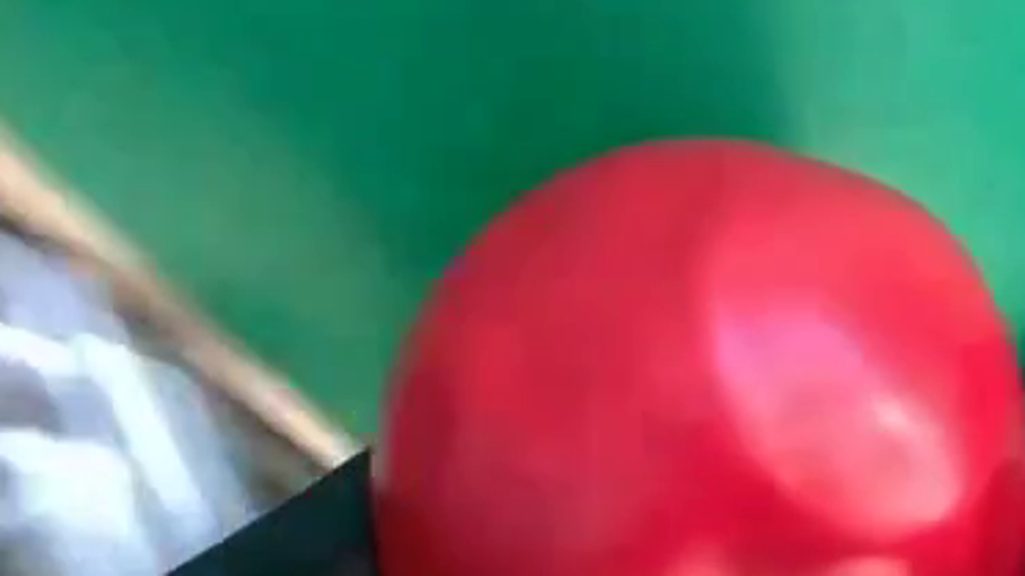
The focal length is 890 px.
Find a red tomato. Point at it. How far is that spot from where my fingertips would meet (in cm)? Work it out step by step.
Where the fingertips would meet: pixel (732, 488), depth ≈ 10.9 cm
Red tomato: pixel (706, 469), depth ≈ 7.3 cm
Forward = object depth − fingertip depth = 7.3 − 10.9 = -3.6 cm
Right of the fingertips ≈ -0.6 cm
Down from the fingertips ≈ -0.8 cm
Distance = √(forward² + right² + down²) = √((-3.6)² + (-0.6)² + (-0.8)²) = 3.7 cm
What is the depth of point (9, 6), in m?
0.10
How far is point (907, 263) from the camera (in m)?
0.08
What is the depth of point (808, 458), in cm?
7.3
